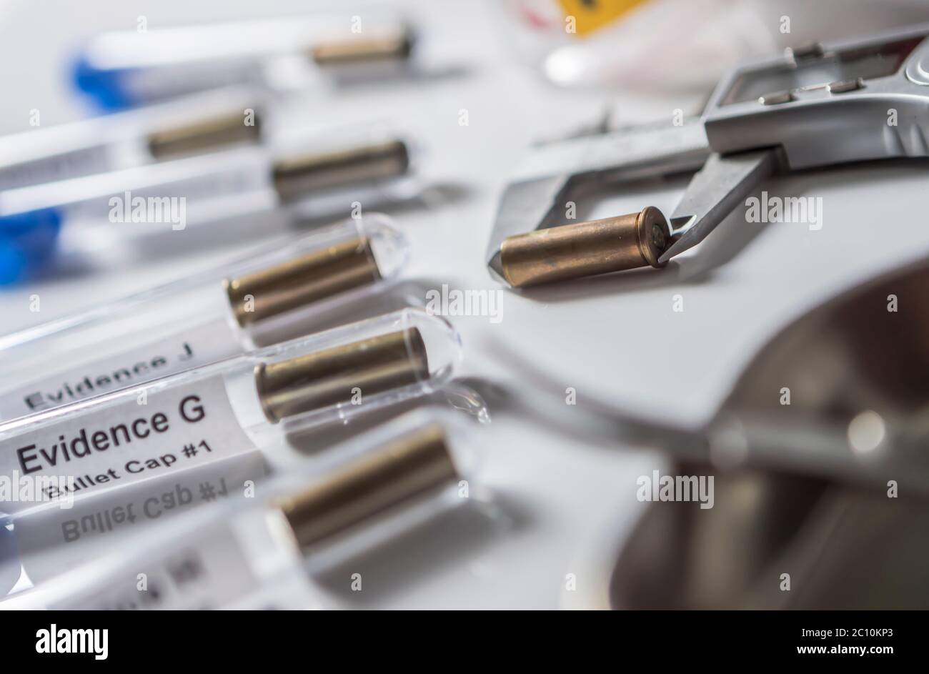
Prompt: How big is the brass bullet casing located at column 371, row 485 along its longest side, in mm? A rough figure will do. Leave out the unit.
Response: 25

Prompt: Set the gripper width for the brass bullet casing located at column 371, row 485: how wide is it, in mm? A rough figure will do. Leave out the unit.
Response: 8

Prompt: How far into the scene is the bullet casing in caliper jaw located at column 585, row 249, counting from the camera, in mm? A rough figure will do. Leave out the unit.
Response: 225

Prompt: Sanity check: how long is the bullet casing in caliper jaw located at column 585, row 249 really, in mm? A rough figure will do. Leave out the unit.
Response: 28

Prompt: gripper aperture needed for the clear glass vial located at column 244, row 56, in mm? A rough figure will do. Leave out the unit.
Response: 14

